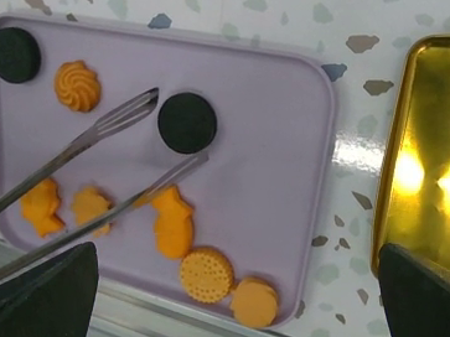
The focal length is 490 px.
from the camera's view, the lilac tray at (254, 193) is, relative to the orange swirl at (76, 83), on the right.
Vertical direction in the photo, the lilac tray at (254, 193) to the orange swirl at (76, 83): up.
